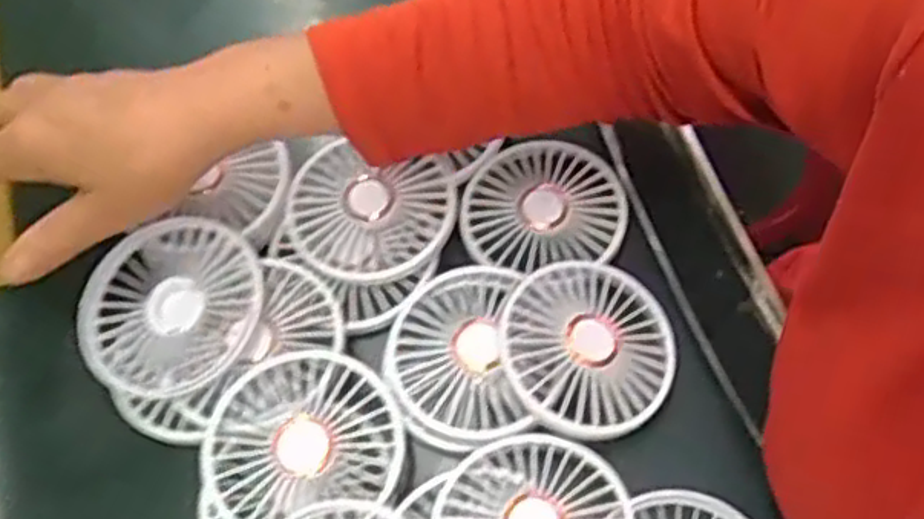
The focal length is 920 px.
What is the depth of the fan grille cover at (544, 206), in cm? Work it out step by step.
Opposite edges: (459, 208), (629, 208)
True size: about 9.3 cm
Apparent size = 629 - 459 = 170 px
Depth = focal length * true size / apparent size = 920 * 9.3 / 170 = 50.3 cm
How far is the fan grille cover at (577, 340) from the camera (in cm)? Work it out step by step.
Opposite edges: (587, 262), (587, 442)
True size: about 8.9 cm
Apparent size = 442 - 262 = 180 px
Depth = focal length * true size / apparent size = 920 * 8.9 / 180 = 45.5 cm
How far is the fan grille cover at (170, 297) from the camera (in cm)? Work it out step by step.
Opposite edges: (77, 308), (261, 308)
True size: about 9.0 cm
Apparent size = 261 - 77 = 184 px
Depth = focal length * true size / apparent size = 920 * 9.0 / 184 = 45.0 cm
